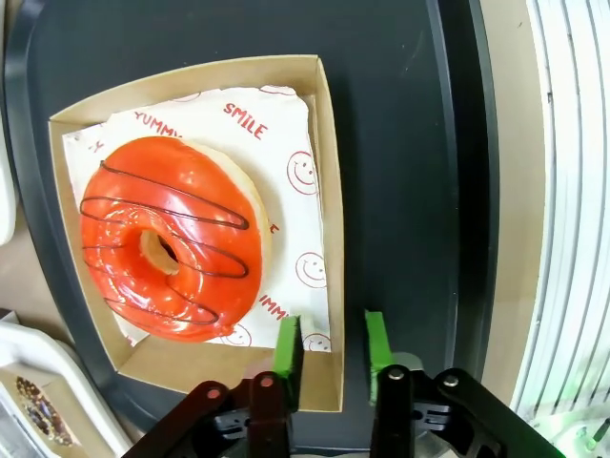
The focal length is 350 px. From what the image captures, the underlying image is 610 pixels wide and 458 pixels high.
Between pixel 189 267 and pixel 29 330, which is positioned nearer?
pixel 189 267

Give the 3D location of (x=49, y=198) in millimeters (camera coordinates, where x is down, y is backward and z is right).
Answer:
(-24, -186, -171)

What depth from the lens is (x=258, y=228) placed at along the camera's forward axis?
0.132 meters

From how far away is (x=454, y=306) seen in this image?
0.505ft

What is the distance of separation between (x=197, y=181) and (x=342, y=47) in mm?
79

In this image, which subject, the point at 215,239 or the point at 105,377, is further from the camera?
the point at 105,377

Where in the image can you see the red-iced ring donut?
[172, 239]

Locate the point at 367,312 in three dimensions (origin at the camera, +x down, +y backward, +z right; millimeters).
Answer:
(34, -148, 28)

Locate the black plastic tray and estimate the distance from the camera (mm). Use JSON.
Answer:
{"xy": [400, 144], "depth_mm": 136}

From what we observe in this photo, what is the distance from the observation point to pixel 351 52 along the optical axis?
0.416 ft

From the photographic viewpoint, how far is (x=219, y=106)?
130mm

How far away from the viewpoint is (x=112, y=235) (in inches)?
5.18

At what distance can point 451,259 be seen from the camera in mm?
147

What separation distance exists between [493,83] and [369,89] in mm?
51

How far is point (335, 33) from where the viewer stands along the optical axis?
12.5 cm

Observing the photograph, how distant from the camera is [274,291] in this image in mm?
164

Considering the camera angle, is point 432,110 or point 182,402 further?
point 432,110

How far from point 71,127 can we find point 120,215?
2.63 inches

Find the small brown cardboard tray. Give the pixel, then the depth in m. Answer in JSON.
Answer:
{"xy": [326, 192], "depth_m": 0.135}
